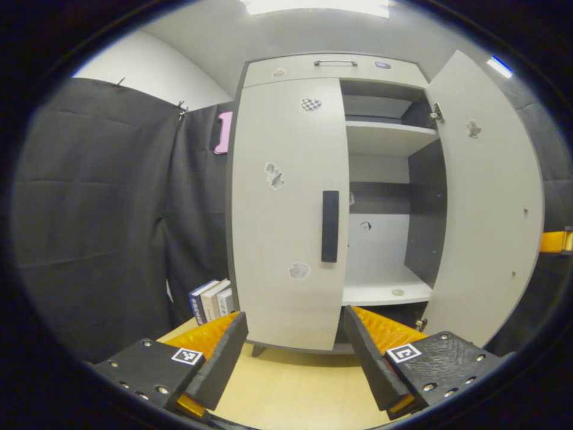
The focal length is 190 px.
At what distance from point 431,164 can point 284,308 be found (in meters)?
0.602

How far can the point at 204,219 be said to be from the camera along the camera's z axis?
3.175ft

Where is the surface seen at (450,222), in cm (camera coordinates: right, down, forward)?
(37.6, 1.7, 31.7)

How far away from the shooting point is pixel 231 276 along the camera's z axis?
44.9cm

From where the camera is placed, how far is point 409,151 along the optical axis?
0.510m

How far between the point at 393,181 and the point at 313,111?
0.419 m

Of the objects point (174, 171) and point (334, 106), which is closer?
point (334, 106)

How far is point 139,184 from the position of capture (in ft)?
2.621

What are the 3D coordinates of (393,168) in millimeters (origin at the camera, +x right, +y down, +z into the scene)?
(388, -194, 598)

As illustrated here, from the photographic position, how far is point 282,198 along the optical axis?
15.93 inches

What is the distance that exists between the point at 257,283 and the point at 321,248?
185mm

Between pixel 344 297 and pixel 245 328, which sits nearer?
pixel 245 328

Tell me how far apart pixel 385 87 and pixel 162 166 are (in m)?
1.166

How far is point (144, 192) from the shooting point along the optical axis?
82.5 centimetres

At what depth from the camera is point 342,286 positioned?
37.6 cm

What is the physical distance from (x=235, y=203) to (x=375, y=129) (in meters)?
0.388

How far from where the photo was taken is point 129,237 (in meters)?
0.721

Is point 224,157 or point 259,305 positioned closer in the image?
point 259,305

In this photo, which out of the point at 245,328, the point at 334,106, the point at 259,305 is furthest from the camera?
the point at 259,305

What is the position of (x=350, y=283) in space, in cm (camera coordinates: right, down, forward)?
(18.3, 22.4, 49.2)

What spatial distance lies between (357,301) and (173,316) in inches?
44.10

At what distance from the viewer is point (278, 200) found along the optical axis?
40.7 centimetres

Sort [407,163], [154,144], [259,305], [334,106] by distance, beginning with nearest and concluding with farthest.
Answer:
[334,106], [259,305], [407,163], [154,144]
